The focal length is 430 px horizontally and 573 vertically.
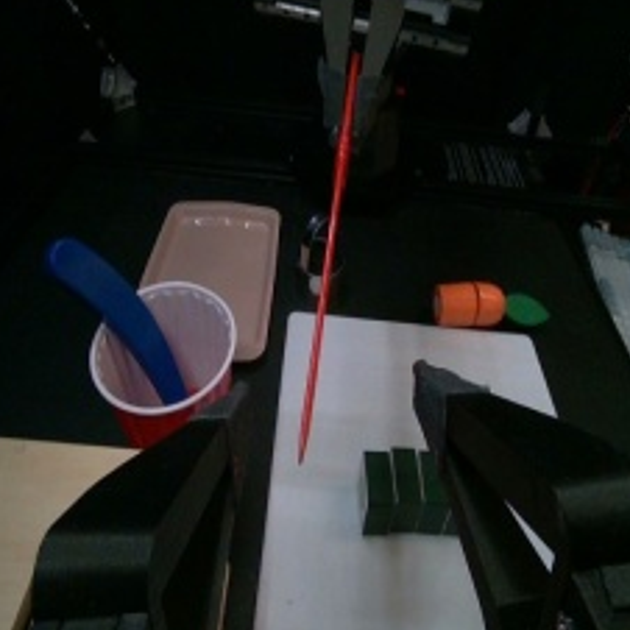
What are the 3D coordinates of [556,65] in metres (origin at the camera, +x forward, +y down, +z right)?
(0.788, -0.350, 0.450)

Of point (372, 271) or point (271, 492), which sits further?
point (372, 271)

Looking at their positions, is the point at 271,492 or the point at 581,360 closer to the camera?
the point at 271,492

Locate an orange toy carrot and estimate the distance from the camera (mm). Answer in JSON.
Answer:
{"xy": [472, 305], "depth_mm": 517}

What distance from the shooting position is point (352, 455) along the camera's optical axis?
1.370ft

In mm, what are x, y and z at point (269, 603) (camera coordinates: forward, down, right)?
(331, 168, -36)

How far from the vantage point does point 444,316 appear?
51.8 centimetres

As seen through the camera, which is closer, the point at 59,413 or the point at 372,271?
the point at 59,413

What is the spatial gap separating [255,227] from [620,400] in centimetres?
49.2

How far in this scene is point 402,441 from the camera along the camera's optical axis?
16.93 inches

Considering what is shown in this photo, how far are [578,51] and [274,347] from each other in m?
0.713

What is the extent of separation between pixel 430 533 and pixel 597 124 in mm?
794

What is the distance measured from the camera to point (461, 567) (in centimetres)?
35.2

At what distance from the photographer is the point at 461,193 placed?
0.717 metres

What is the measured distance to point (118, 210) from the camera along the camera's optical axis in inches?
25.94

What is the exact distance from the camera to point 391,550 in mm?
360

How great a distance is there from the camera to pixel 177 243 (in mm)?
605

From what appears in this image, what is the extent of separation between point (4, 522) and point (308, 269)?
0.377 meters
